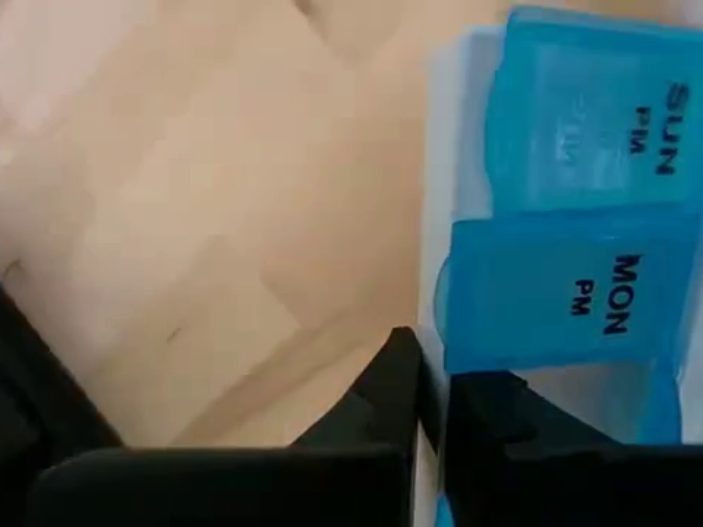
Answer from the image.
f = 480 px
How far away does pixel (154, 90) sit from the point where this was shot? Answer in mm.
I'd estimate 175 mm.
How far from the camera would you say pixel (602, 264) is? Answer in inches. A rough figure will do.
3 in.
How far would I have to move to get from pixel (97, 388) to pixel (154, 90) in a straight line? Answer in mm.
Just about 121 mm.
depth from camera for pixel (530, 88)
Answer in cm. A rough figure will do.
Estimated at 7 cm.
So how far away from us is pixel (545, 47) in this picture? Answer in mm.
The camera is 70 mm from pixel (545, 47).
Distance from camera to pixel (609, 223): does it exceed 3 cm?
yes
